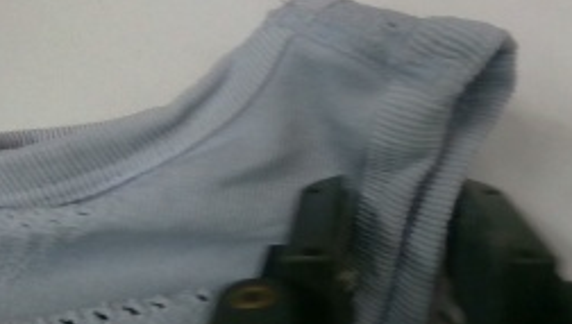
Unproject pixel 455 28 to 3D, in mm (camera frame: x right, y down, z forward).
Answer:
(32, -25, 91)

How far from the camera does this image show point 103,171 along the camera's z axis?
0.392 ft

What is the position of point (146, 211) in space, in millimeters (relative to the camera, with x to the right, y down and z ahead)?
(-28, 10, 104)

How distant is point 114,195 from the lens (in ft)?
0.365

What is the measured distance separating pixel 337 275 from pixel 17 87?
133 millimetres

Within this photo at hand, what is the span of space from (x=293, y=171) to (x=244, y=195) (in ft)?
0.040

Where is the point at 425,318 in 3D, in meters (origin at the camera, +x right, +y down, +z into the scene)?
(0.025, 0.029, 0.086)

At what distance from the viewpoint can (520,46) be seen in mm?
136

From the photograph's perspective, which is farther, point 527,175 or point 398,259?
point 527,175

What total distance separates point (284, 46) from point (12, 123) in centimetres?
9.4

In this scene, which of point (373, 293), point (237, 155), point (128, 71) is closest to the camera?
point (373, 293)

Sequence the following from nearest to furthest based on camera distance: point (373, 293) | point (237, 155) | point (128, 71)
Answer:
point (373, 293) → point (237, 155) → point (128, 71)

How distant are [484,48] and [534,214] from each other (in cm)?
4.7

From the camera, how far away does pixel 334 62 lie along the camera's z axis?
103mm

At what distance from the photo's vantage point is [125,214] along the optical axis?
105 millimetres

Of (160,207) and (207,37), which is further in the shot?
(207,37)

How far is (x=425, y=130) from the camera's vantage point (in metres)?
0.091

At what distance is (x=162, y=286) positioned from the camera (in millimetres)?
97

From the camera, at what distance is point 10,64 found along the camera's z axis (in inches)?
6.67

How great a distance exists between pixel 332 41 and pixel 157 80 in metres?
0.071

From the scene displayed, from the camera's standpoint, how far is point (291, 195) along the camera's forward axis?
0.104m

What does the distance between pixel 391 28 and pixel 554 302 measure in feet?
0.191

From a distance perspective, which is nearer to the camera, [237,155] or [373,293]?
[373,293]
